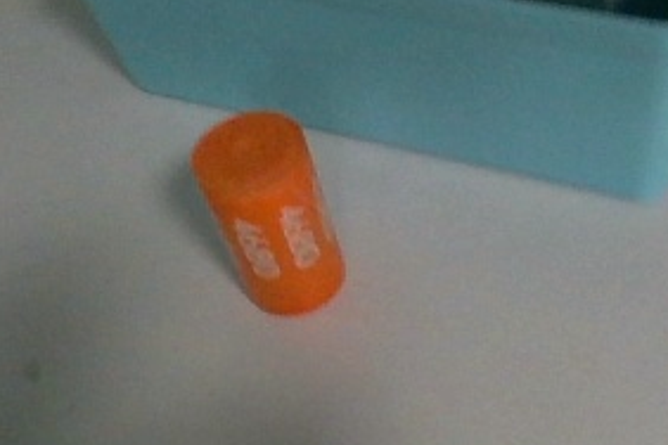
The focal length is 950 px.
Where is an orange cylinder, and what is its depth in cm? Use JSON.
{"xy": [254, 166], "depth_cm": 36.2}
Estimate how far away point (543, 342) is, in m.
0.398
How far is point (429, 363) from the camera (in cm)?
39.8
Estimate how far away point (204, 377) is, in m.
0.408
